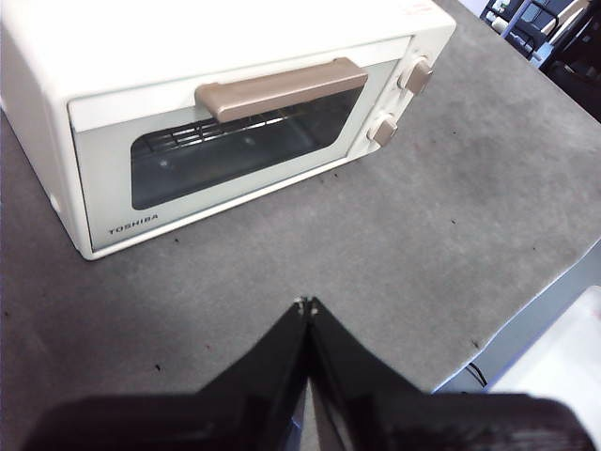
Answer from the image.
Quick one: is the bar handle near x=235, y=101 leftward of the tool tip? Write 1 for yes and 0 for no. 1
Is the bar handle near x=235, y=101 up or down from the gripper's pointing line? up
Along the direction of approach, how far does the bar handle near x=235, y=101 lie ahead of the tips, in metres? 0.170 metres
